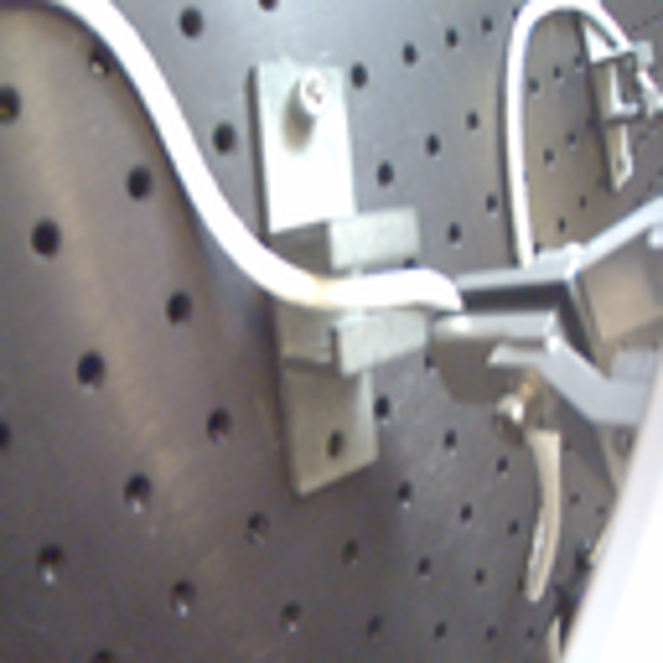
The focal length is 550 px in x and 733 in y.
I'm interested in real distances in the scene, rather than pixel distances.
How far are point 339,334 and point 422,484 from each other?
75mm

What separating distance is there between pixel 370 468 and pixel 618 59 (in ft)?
0.703

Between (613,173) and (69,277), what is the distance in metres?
0.266

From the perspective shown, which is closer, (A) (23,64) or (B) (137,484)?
(A) (23,64)

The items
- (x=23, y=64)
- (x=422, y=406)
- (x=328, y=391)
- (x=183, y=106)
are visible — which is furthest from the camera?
(x=422, y=406)

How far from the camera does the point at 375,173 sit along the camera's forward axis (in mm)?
166

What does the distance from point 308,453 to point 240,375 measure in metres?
0.025

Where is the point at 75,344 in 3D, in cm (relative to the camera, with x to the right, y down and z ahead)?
(-5.9, 0.2, 11.3)

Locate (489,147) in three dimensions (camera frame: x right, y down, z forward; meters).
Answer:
(0.059, -0.055, 0.200)

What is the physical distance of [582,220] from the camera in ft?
0.816

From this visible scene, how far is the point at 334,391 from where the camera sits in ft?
0.500

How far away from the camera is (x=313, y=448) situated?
0.487 feet

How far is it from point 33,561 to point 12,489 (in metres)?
0.014

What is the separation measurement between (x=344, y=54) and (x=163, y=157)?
2.51 inches

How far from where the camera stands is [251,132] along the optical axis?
139 millimetres

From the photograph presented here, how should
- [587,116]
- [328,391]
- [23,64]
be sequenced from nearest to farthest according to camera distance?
[23,64] < [328,391] < [587,116]

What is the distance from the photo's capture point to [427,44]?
7.06 inches

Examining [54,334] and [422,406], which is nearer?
[54,334]

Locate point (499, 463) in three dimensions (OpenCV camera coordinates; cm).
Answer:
(6.7, 3.9, 21.5)

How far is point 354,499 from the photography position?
0.534 ft

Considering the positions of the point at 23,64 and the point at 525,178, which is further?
the point at 525,178

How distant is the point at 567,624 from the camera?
0.244m

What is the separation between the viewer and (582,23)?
0.248 metres
